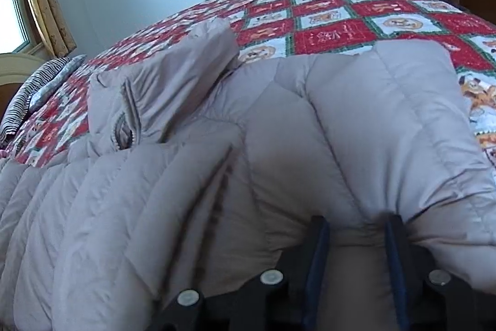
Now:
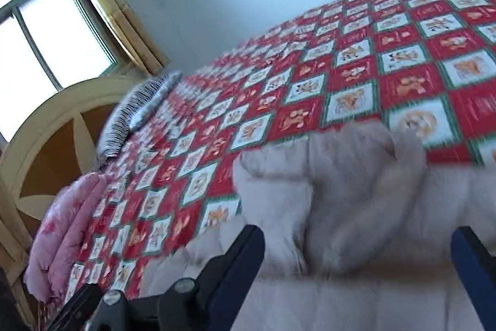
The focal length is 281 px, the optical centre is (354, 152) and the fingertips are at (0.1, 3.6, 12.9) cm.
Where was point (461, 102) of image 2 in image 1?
[303, 36]
